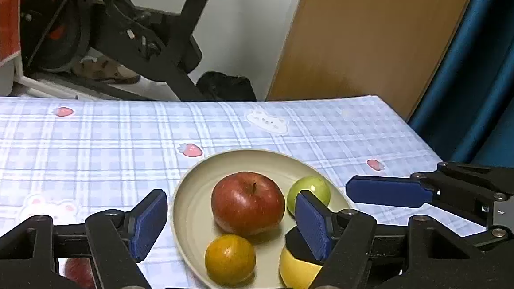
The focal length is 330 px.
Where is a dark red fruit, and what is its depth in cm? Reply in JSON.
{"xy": [75, 270], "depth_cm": 19.4}
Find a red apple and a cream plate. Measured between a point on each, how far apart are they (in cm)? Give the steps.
Red apple: at (246, 202), depth ≈ 27.9 cm
Cream plate: at (191, 196), depth ≈ 32.9 cm
Offset across the image ≈ 5.4 cm
Depth offset = 32.9 − 27.9 = 5.0 cm
Straight-line distance = √(offset across the image² + depth offset²) = √(5.4² + 5.0²) = 7.4 cm
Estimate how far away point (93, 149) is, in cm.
36.5
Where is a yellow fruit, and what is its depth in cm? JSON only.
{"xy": [295, 268], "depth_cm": 25.1}
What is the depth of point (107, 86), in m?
1.255
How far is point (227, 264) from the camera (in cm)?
25.0
